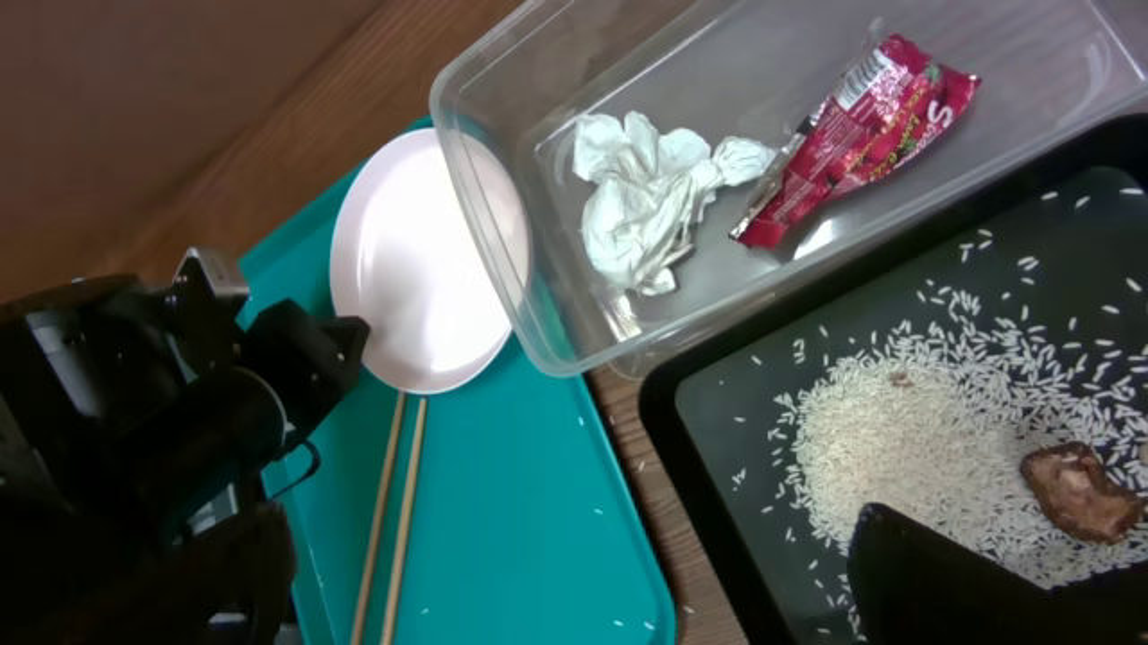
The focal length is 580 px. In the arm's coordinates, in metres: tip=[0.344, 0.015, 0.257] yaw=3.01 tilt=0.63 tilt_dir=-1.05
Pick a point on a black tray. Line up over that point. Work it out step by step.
Black tray: pixel (1102, 160)
Spot straight below the gripper: (755, 409)
Offset right in the image: about 0.158 m
Offset up in the image: about 0.124 m
Image right, in the arm's axes = (cos(yaw), sin(yaw)) = (cos(3.01), sin(3.01)) = (-0.991, 0.131)
Image up, in the arm's axes = (-sin(yaw), cos(yaw)) = (-0.131, -0.991)
Move = offset right * image right + offset up * image up = 0.158 * (-0.991, 0.131) + 0.124 * (-0.131, -0.991) = (-0.173, -0.102) m
Goal = tip + move = (0.344, 0.015) + (-0.173, -0.102) = (0.171, -0.087) m
Length of the move = sqrt((-0.173)^2 + (-0.102)^2) = 0.201 m
Lined up before moving (within 0.02 m)? 0.201 >= 0.02, so no
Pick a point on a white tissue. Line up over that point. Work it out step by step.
White tissue: pixel (655, 172)
Spot straight below the gripper: (755, 409)
Offset right in the image: about -0.055 m
Offset up in the image: about 0.140 m
Image right, in the arm's axes = (cos(yaw), sin(yaw)) = (cos(3.01), sin(3.01)) = (-0.991, 0.131)
Image up, in the arm's axes = (-sin(yaw), cos(yaw)) = (-0.131, -0.991)
Move = offset right * image right + offset up * image up = -0.055 * (-0.991, 0.131) + 0.140 * (-0.131, -0.991) = (0.036, -0.146) m
Goal = tip + move = (0.344, 0.015) + (0.036, -0.146) = (0.380, -0.131) m
Length of the move = sqrt(0.036^2 + (-0.146)^2) = 0.150 m
Lined up before moving (within 0.02 m)? 0.150 >= 0.02, so no
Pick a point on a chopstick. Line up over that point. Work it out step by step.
Chopstick: pixel (400, 402)
Spot straight below the gripper: (755, 409)
Offset right in the image: about -0.257 m
Offset up in the image: about -0.007 m
Image right, in the arm's axes = (cos(yaw), sin(yaw)) = (cos(3.01), sin(3.01)) = (-0.991, 0.131)
Image up, in the arm's axes = (-sin(yaw), cos(yaw)) = (-0.131, -0.991)
Move = offset right * image right + offset up * image up = -0.257 * (-0.991, 0.131) + (-0.007) * (-0.131, -0.991) = (0.256, -0.027) m
Goal = tip + move = (0.344, 0.015) + (0.256, -0.027) = (0.600, -0.012) m
Length of the move = sqrt(0.256^2 + (-0.027)^2) = 0.257 m
Lined up before moving (within 0.02 m)? 0.257 >= 0.02, so no
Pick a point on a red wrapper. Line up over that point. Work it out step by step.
Red wrapper: pixel (903, 95)
Spot straight below the gripper: (755, 409)
Offset right in the image: about 0.077 m
Offset up in the image: about 0.166 m
Image right, in the arm's axes = (cos(yaw), sin(yaw)) = (cos(3.01), sin(3.01)) = (-0.991, 0.131)
Image up, in the arm's axes = (-sin(yaw), cos(yaw)) = (-0.131, -0.991)
Move = offset right * image right + offset up * image up = 0.077 * (-0.991, 0.131) + 0.166 * (-0.131, -0.991) = (-0.098, -0.154) m
Goal = tip + move = (0.344, 0.015) + (-0.098, -0.154) = (0.246, -0.139) m
Length of the move = sqrt((-0.098)^2 + (-0.154)^2) = 0.183 m
Lined up before moving (within 0.02 m)? 0.183 >= 0.02, so no
